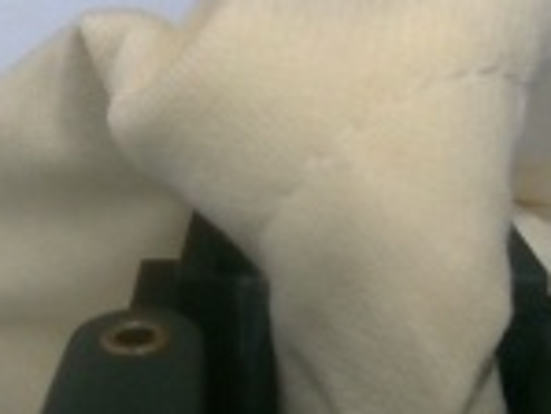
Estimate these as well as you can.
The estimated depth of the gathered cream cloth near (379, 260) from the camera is 7.9 cm.
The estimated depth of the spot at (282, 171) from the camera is 8.4 cm.
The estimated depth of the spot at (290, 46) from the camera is 8.5 cm.
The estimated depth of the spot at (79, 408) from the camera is 6.9 cm.
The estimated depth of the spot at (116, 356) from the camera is 7.7 cm.
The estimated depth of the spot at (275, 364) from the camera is 8.7 cm.
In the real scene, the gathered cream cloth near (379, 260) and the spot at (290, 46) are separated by 2.4 cm, point to point.
